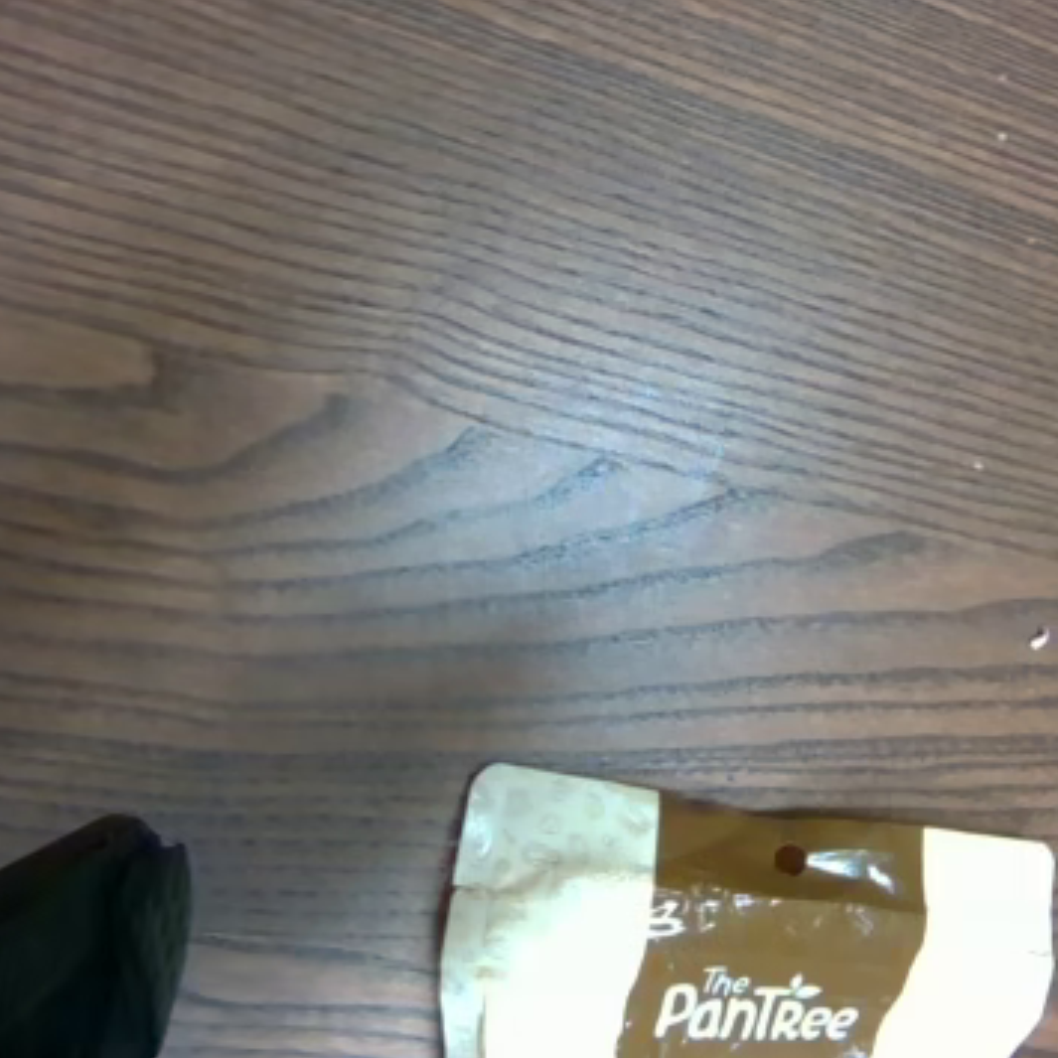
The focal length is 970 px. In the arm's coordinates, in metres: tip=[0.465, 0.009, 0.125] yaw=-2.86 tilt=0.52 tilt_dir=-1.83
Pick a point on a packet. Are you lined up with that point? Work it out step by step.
Packet: pixel (683, 934)
Where the gripper would land: (467, 674)
Gap right in the picture ≈ 0.047 m
Gap up in the picture ≈ -0.057 m
Picture right, in the arm's axes = (cos(yaw), sin(yaw)) = (cos(-2.86), sin(-2.86)) = (-0.961, -0.278)
Picture up, in the arm's axes = (-sin(yaw), cos(yaw)) = (0.278, -0.961)
Move = gap right × picture right + gap up × picture up = 0.047 × (-0.961, -0.278) + (-0.057) × (0.278, -0.961) = (-0.061, 0.042) m
New position = tip + move = (0.465, 0.009) + (-0.061, 0.042) = (0.404, 0.051) m
Length of the move = √((-0.061)² + 0.042²) = 0.074 m
Lined up (within 0.02 m)? 0.074 ≥ 0.02, so no
